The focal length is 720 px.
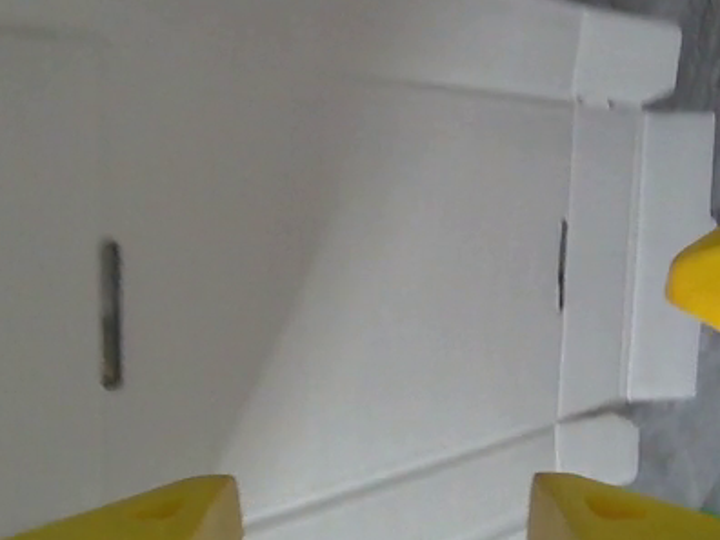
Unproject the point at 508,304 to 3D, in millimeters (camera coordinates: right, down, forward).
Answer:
(60, 14, 291)

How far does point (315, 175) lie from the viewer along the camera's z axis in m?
0.227

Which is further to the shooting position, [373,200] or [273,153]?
[373,200]

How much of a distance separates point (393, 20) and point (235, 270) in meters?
0.101

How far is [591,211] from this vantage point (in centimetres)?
31.9

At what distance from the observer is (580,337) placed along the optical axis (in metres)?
0.324

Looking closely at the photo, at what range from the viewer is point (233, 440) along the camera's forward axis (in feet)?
0.719

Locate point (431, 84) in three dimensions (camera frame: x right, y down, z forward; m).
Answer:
(0.026, -0.066, 0.253)

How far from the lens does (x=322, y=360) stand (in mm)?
236

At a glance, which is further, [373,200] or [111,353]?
[373,200]

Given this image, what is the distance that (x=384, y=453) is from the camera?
25.8 centimetres

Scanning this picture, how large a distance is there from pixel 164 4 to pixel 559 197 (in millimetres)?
183

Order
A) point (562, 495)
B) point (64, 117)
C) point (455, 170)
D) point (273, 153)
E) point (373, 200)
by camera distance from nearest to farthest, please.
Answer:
1. point (562, 495)
2. point (64, 117)
3. point (273, 153)
4. point (373, 200)
5. point (455, 170)

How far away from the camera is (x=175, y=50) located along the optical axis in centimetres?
19.4

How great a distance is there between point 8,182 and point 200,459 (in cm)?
9.5

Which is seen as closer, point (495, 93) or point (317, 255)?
point (317, 255)

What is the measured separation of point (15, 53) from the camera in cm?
17.0

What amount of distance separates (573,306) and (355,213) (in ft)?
0.431

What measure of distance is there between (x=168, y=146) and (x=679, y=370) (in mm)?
306

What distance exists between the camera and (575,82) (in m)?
0.303

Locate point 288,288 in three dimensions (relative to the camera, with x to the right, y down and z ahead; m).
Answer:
(-0.022, 0.006, 0.225)

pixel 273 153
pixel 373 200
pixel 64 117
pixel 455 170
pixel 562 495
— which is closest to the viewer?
pixel 562 495

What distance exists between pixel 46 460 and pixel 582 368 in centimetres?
23.2
